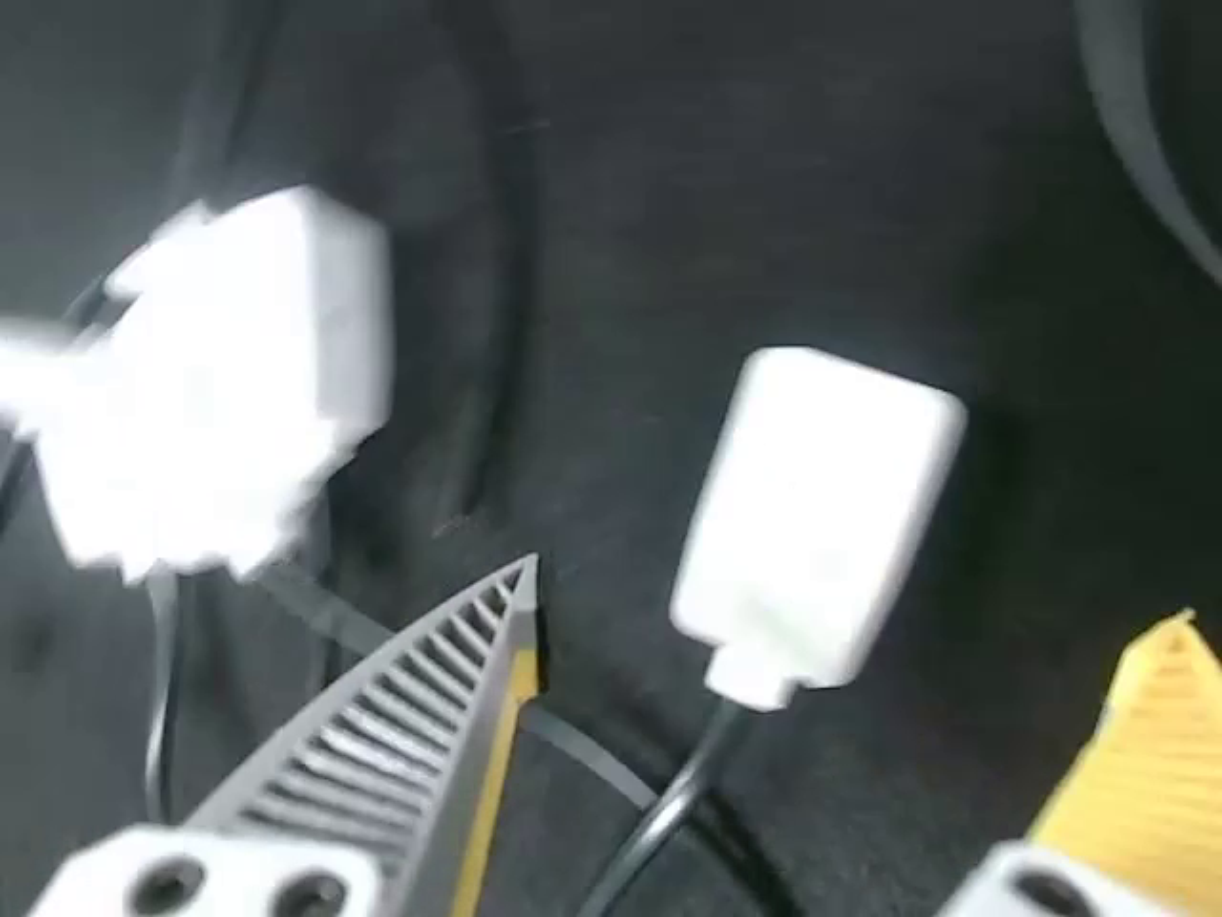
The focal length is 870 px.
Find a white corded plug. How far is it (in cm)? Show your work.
Position in the image: (833, 457)
Edge pixels: (750, 707), (864, 366)
Span in pixels = √((864 - 750)² + (707 - 366)²) = 360 px
Actual span ≈ 6.0 cm
Distance from the camera = focal length · actual span / span in pixels = 870 · 6.0 / 360 = 14.5 cm
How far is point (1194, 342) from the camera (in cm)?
14.0
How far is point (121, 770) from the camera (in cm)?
22.6
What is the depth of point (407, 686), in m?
0.099
